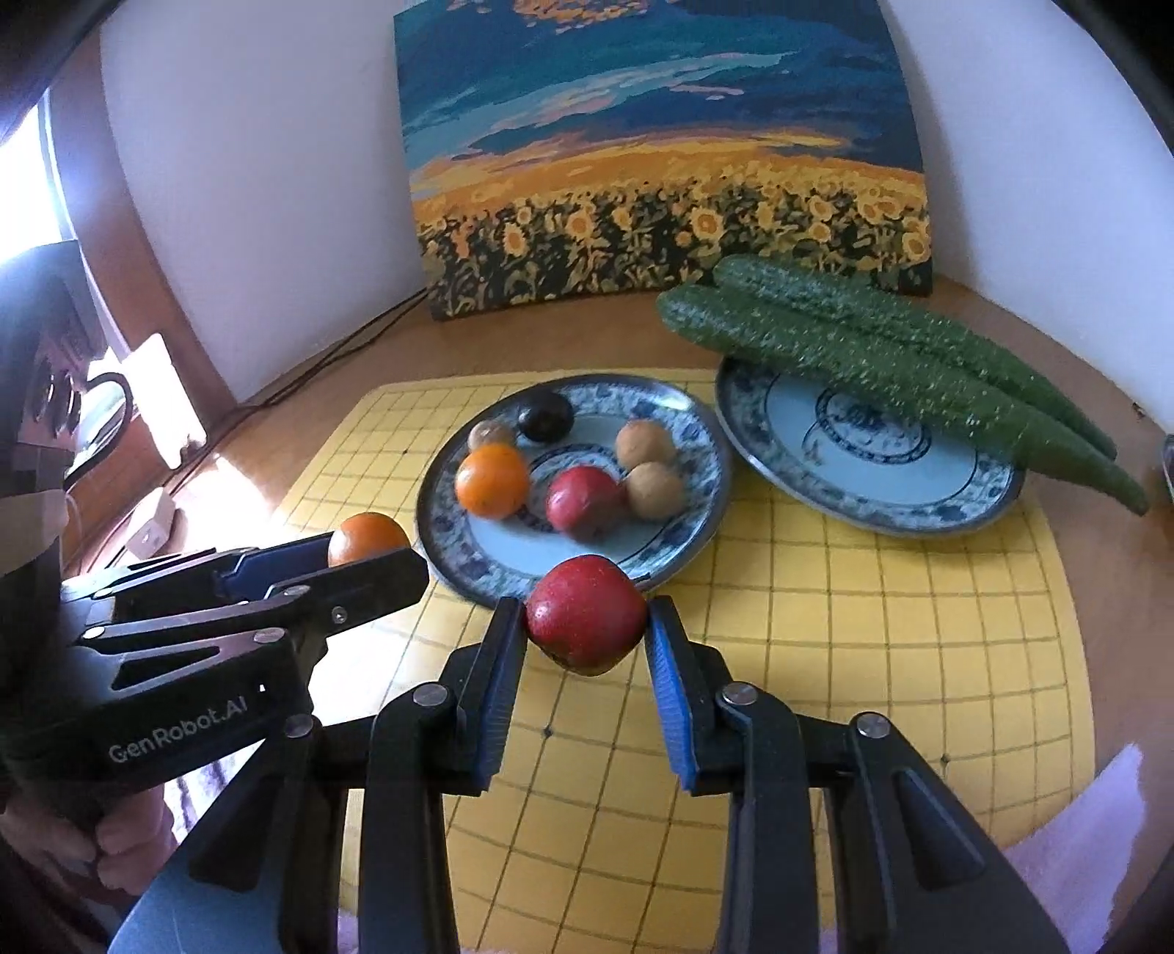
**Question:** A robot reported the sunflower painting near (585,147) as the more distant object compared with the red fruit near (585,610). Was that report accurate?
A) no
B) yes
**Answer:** B

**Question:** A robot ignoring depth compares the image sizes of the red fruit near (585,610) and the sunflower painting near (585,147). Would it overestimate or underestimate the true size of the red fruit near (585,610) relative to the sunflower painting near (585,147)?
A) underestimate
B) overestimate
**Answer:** B

